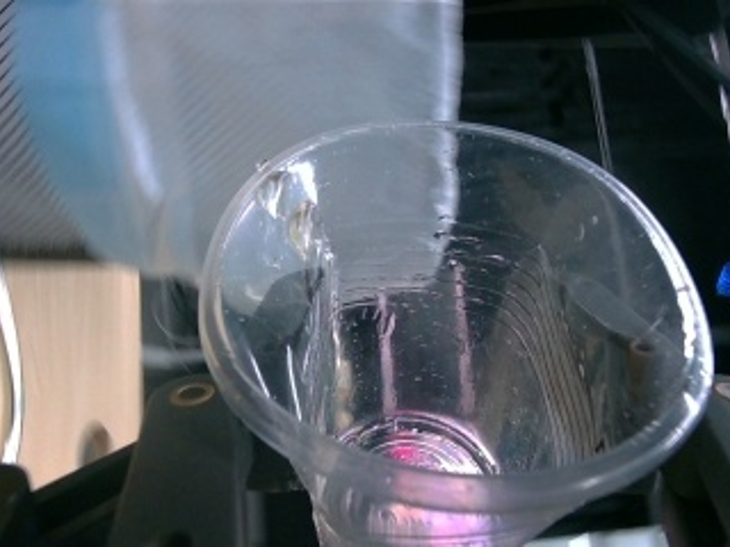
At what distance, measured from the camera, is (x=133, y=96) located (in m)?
0.164

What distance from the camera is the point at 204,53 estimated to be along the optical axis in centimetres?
15.8

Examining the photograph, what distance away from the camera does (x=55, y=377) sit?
39.4cm

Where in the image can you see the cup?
(452, 343)

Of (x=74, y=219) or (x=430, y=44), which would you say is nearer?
(x=430, y=44)

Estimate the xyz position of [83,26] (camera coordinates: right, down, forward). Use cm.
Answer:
(-8.7, -7.7, 15.6)

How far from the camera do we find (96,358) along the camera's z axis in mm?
458

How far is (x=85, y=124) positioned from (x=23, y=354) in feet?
0.874

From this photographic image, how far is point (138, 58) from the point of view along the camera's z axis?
16.0 cm

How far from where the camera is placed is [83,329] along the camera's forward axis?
1.437 ft

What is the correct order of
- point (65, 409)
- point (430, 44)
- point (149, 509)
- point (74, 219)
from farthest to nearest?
point (65, 409)
point (74, 219)
point (430, 44)
point (149, 509)

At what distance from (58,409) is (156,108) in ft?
1.079

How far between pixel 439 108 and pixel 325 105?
0.038 meters

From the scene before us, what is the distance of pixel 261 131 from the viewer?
0.555ft

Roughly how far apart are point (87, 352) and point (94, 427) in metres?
0.068

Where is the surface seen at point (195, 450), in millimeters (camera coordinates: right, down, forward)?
(-21, 22, 62)

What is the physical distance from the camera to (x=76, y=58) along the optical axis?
158 millimetres

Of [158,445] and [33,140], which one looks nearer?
[158,445]
